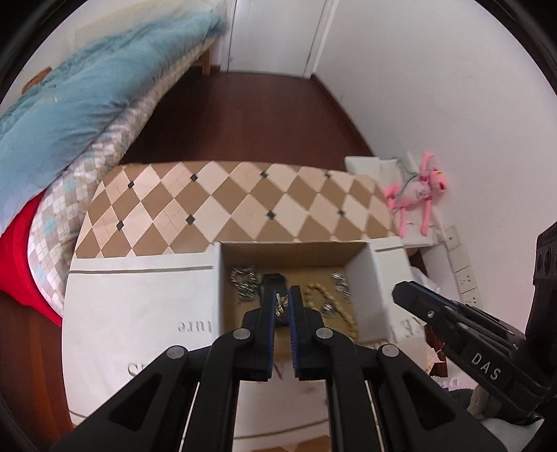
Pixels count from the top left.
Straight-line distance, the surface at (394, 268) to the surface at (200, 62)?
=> A string stretched from the surface at (394, 268) to the surface at (200, 62) would measure 225.8 centimetres.
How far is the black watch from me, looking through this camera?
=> The black watch appears at a camera distance of 22.7 centimetres.
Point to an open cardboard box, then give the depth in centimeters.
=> (362, 278), 25.4 centimetres
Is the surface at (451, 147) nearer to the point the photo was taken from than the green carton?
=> I don't see a green carton.
